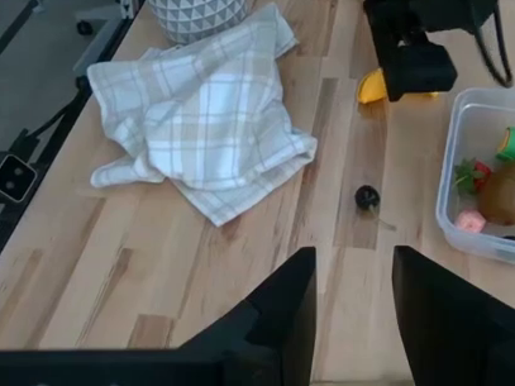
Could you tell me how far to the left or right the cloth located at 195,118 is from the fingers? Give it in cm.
Probably 14.6 cm to the left.
